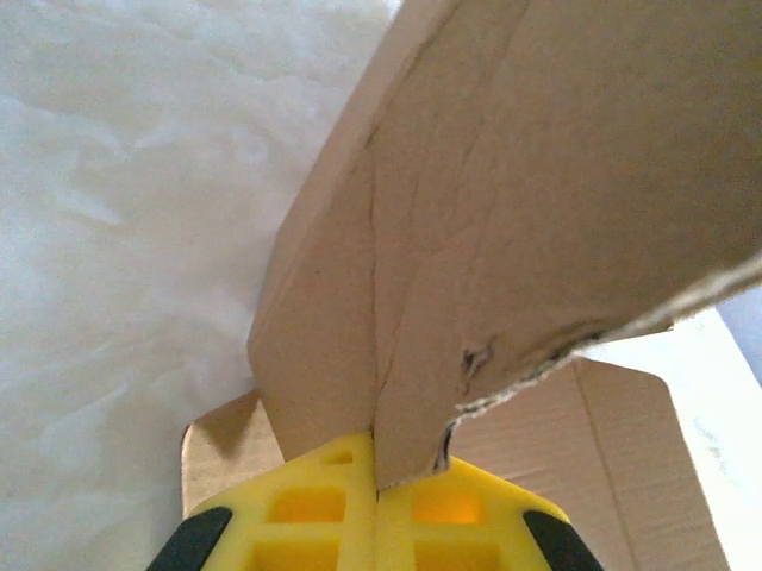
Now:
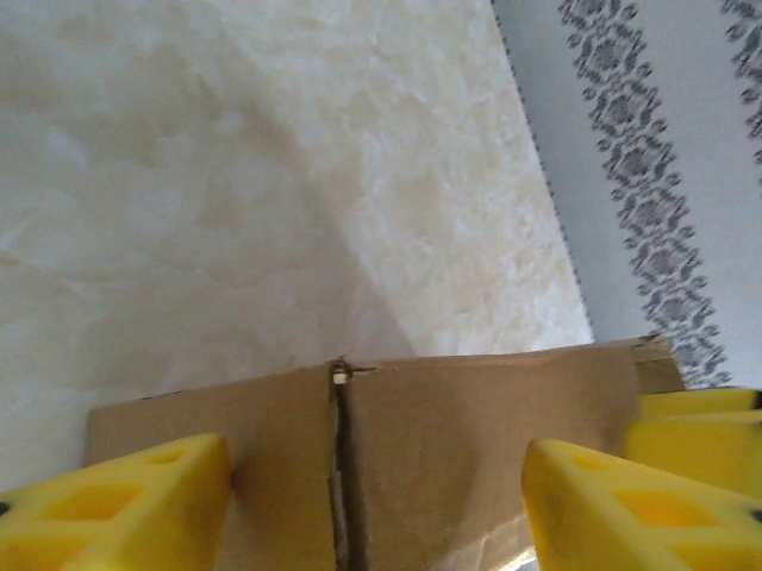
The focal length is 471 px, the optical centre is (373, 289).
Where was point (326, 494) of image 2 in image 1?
moved
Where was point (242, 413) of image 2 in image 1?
moved
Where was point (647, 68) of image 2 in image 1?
out of view
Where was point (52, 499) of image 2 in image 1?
on the gripper
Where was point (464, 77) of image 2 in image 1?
out of view
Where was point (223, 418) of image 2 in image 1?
moved
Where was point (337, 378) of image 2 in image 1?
moved
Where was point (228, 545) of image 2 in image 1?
moved
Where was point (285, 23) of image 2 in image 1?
out of view
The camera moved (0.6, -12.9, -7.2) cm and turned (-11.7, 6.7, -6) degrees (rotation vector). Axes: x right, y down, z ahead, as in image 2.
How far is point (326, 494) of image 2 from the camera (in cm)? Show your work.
Match in image 1: it moved, so can't triangulate
Depth by eye ≈ 8.1 cm
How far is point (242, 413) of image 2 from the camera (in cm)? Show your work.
Match in image 1: it moved, so can't triangulate
Depth by eye ≈ 10.2 cm
